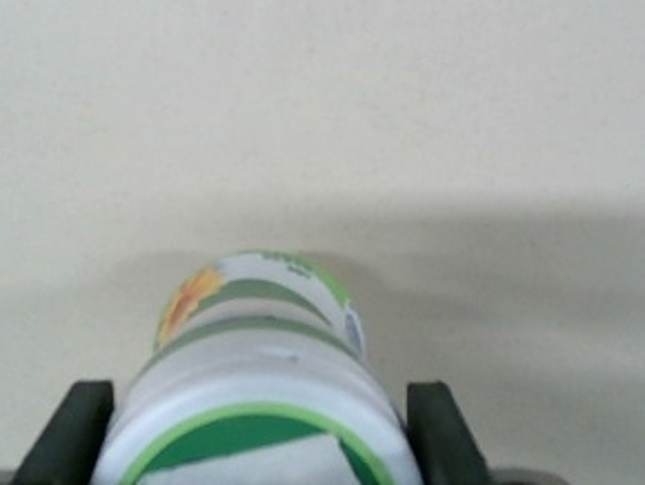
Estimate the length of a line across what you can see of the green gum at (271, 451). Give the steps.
True size ≈ 4.5 cm
Edge pixels: (101, 451), (410, 451)
Apparent size = 410 − 101 = 309 px
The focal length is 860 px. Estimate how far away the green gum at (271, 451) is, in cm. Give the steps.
Distance = focal length × true size / apparent size = 860 × 4.5 / 309 = 12.5 cm
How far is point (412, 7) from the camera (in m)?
0.24
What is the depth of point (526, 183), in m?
0.24
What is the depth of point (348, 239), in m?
0.24
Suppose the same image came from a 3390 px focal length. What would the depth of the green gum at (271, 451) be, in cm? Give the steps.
Distance = focal length × true size / apparent size = 3390 × 4.5 / 309 = 49.4 cm
